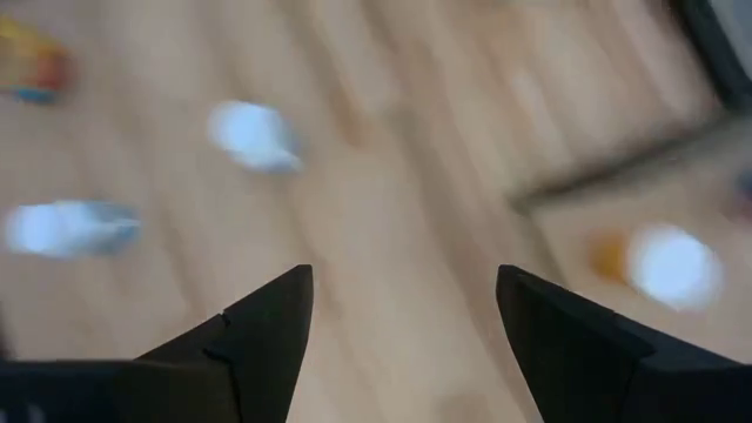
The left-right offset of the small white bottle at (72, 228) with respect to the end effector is ten inches left.
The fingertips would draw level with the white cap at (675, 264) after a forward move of four inches.
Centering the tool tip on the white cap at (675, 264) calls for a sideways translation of seven inches right.
